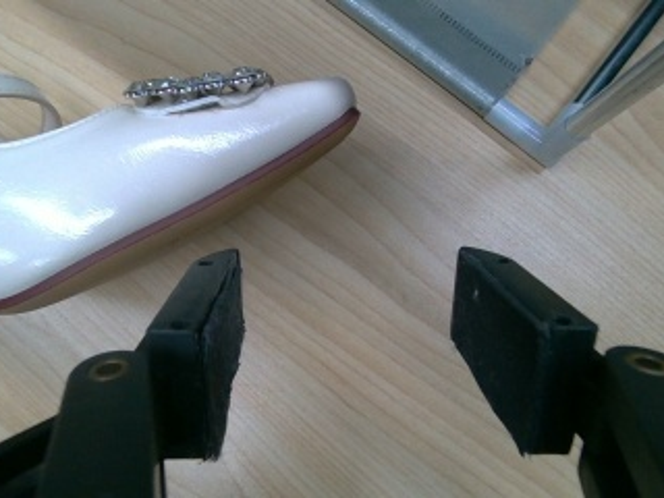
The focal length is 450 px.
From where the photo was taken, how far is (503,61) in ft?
0.672

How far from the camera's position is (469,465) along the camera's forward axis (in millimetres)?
181

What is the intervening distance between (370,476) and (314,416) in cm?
3.2

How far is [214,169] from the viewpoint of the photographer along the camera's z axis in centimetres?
12.3

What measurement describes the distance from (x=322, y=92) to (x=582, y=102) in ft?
0.427

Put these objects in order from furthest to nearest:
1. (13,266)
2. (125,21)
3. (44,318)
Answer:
(125,21) > (44,318) > (13,266)

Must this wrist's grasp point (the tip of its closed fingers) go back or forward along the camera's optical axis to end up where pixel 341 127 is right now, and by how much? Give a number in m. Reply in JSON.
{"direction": "forward", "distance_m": 0.024}

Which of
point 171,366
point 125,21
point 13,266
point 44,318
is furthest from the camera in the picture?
point 125,21

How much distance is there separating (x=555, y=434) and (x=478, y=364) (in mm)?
21

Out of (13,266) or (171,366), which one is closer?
(171,366)

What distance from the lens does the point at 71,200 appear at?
4.43 inches

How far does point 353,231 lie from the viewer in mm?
191

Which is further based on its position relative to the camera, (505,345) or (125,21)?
(125,21)

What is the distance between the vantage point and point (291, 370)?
0.593ft

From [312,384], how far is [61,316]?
10.6cm

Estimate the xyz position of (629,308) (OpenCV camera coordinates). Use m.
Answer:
(0.125, 0.025, 0.194)

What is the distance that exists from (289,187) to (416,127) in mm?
62

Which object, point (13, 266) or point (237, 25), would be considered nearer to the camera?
point (13, 266)

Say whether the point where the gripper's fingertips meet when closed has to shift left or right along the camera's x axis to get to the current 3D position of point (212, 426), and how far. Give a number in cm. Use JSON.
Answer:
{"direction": "left", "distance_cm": 2.3}

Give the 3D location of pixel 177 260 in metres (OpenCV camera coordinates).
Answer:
(-0.064, 0.005, 0.184)

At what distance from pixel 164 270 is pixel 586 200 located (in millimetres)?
182

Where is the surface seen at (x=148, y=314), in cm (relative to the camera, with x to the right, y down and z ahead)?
(-7.5, 2.7, 18.0)

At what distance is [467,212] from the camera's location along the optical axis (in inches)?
7.69

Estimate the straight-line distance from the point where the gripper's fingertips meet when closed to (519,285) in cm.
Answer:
4.2

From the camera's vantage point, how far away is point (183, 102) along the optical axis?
0.120 m

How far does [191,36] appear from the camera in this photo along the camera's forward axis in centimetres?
19.8

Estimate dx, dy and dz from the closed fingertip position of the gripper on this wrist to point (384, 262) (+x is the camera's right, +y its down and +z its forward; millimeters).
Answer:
(18, -1, 77)
